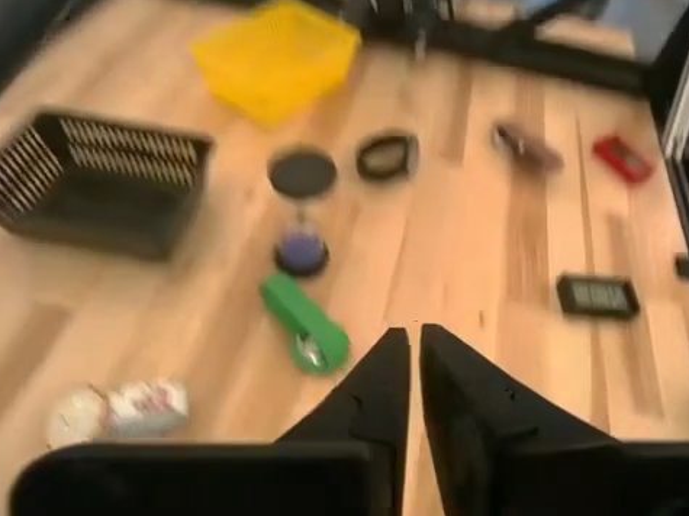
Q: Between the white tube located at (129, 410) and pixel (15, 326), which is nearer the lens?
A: It's the white tube located at (129, 410).
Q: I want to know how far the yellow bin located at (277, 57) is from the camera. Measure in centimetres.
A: The yellow bin located at (277, 57) sits about 56.7 cm away.
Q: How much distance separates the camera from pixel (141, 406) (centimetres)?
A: Around 28.1 cm.
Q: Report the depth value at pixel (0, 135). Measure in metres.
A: Roughly 0.457 m.
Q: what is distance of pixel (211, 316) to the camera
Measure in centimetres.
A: Somewhere near 35.9 cm.
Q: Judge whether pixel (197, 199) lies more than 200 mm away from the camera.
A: Yes
